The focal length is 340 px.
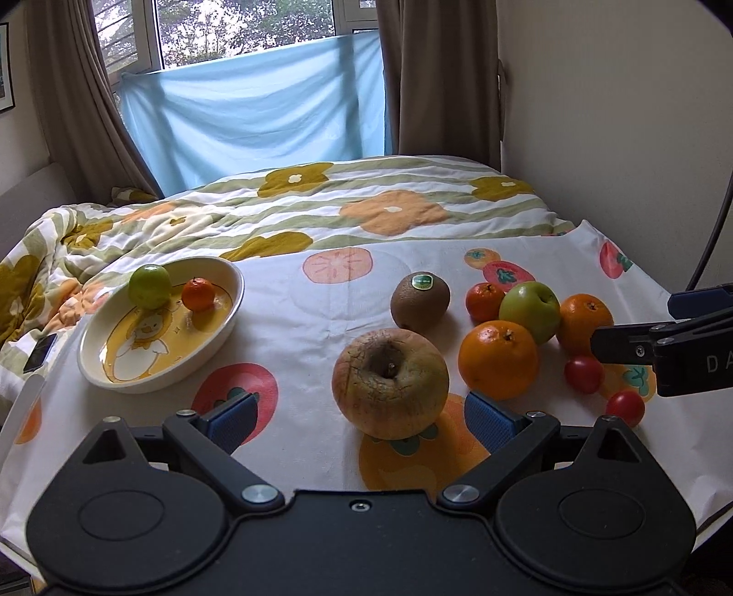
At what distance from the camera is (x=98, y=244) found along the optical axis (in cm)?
91.1

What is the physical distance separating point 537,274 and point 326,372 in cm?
25.6

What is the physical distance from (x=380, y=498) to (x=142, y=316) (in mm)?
373

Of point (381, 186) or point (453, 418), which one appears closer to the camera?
point (453, 418)

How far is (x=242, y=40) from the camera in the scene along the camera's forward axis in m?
1.093

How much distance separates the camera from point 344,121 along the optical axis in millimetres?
1404

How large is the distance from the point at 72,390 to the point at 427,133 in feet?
4.945

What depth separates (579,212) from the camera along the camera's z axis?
915 millimetres

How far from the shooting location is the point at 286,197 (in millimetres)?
1041

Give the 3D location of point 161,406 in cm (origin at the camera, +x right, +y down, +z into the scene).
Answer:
(-16.8, 7.4, 24.8)

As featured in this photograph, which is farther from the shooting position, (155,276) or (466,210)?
(466,210)

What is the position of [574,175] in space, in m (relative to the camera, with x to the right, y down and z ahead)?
(0.703, -0.469, 0.889)

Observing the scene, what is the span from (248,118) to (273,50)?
351 millimetres

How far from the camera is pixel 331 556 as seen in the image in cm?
4.6

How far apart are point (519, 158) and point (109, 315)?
4.749 feet

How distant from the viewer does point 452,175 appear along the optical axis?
107.8cm

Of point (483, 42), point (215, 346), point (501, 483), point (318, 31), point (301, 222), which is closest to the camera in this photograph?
point (501, 483)

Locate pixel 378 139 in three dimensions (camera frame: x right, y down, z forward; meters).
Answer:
(0.085, -0.856, 1.477)

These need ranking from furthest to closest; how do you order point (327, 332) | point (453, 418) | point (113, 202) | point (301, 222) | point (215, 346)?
point (113, 202) > point (301, 222) > point (327, 332) > point (215, 346) > point (453, 418)

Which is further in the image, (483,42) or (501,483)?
(483,42)

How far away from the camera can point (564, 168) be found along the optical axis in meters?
0.928

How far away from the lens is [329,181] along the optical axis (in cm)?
109.1

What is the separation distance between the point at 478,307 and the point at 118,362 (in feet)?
1.162
